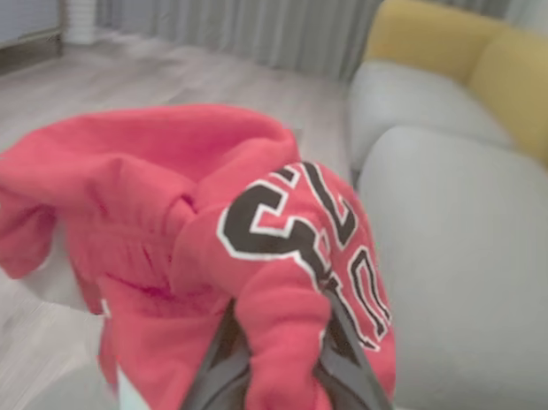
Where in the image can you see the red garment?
(141, 186)

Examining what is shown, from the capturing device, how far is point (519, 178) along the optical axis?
120.9 centimetres

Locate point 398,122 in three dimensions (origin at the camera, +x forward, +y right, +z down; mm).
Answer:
(1558, 435, -284)

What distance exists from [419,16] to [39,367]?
247.5 centimetres

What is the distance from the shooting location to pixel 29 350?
852 millimetres

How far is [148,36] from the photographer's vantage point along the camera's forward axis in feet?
11.597

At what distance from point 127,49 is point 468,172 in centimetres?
261.2

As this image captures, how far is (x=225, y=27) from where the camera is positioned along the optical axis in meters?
3.475

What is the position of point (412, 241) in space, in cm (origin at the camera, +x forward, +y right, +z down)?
(85.3, 27.5, 7.3)

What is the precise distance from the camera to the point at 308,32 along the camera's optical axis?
3.410 m

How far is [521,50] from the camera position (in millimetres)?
1987

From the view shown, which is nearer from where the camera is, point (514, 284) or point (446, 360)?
point (446, 360)

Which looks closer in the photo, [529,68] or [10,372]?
[10,372]

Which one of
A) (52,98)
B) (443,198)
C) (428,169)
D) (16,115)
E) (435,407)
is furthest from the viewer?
(52,98)

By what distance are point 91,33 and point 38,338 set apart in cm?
254.8

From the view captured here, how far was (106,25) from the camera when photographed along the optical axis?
11.632 feet

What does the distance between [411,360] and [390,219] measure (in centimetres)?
43.1

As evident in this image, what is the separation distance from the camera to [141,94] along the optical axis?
7.579 feet
